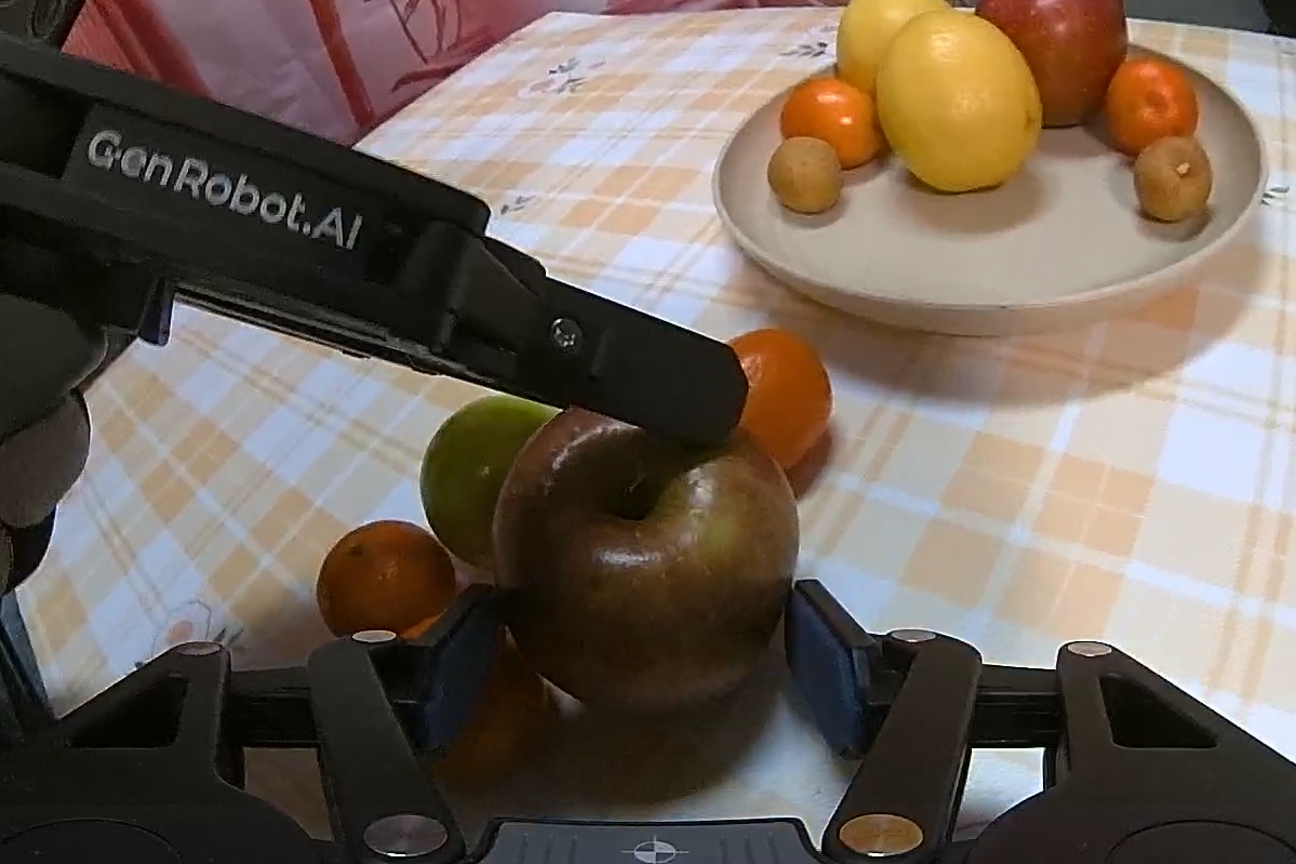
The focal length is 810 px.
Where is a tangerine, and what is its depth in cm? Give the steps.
Position in the image: (787, 412)
Endpoints: (775, 328), (794, 467)
Size in the image = √((794 - 775)² + (467 - 328)²) = 140 px
Actual size ≈ 3.5 cm
Distance from the camera = focal length × actual size / size in the image = 810 × 3.5 / 140 = 20.2 cm
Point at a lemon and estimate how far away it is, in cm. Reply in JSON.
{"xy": [961, 105], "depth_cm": 22.5}
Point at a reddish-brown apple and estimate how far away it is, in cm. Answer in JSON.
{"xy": [1063, 22], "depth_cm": 23.3}
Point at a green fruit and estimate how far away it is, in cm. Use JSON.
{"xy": [468, 456], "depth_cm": 19.2}
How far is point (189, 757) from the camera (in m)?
0.061
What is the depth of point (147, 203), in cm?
7.5
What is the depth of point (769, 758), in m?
0.156
